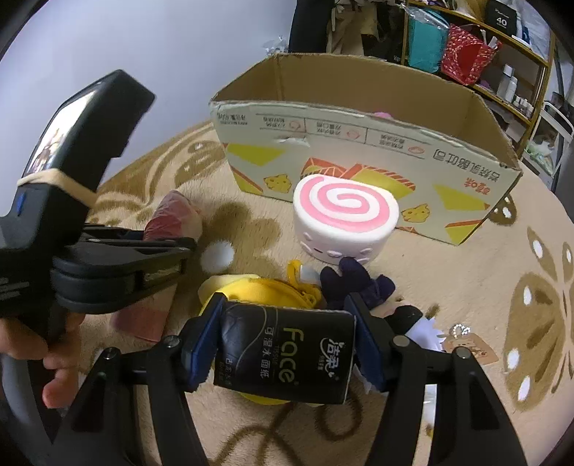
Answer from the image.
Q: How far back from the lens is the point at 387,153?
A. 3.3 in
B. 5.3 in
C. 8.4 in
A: B
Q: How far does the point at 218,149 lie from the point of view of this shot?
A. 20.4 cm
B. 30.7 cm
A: B
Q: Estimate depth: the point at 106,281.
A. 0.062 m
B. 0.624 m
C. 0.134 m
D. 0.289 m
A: A
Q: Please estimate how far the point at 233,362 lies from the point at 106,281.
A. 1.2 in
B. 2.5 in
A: B
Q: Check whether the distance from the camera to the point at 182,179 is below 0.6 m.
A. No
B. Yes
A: B
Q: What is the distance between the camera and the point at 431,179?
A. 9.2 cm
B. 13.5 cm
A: B
